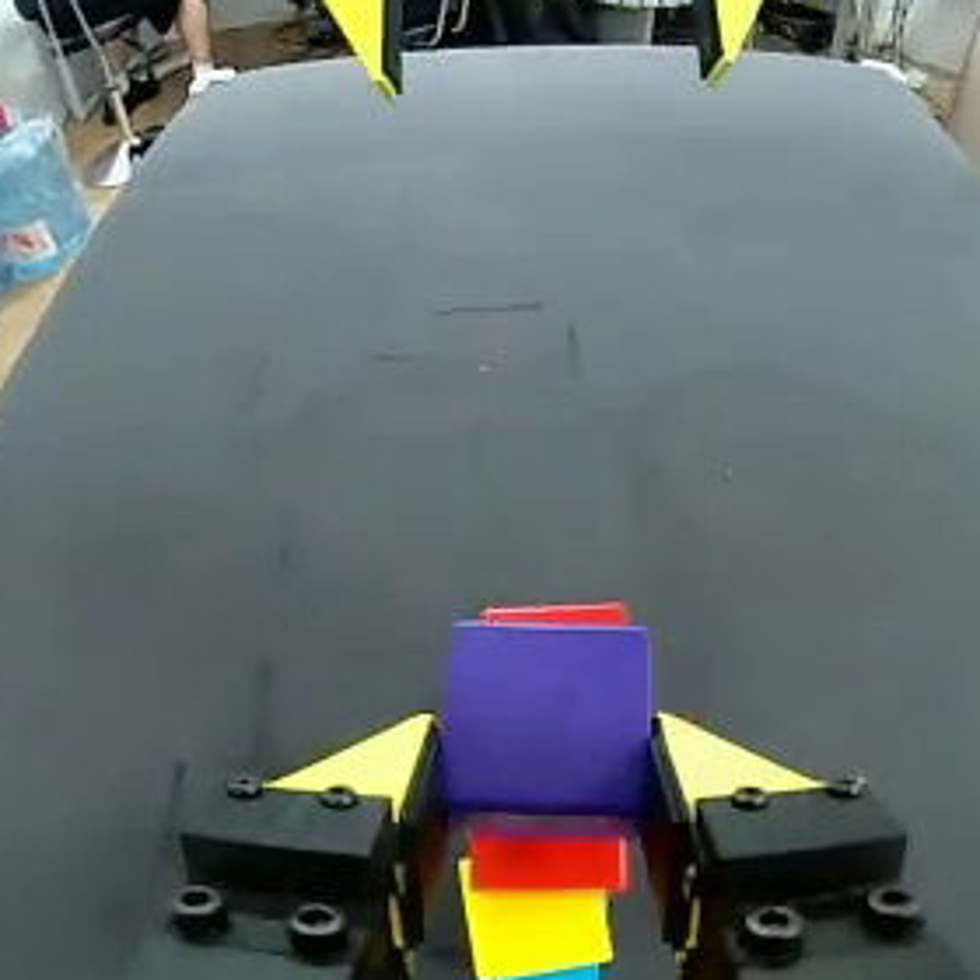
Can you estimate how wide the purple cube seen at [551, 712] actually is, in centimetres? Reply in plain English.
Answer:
The real-world width of the purple cube seen at [551, 712] is close to 3.0 centimetres.
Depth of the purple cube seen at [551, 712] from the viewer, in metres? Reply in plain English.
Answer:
The purple cube seen at [551, 712] sits 0.101 metres from the camera.
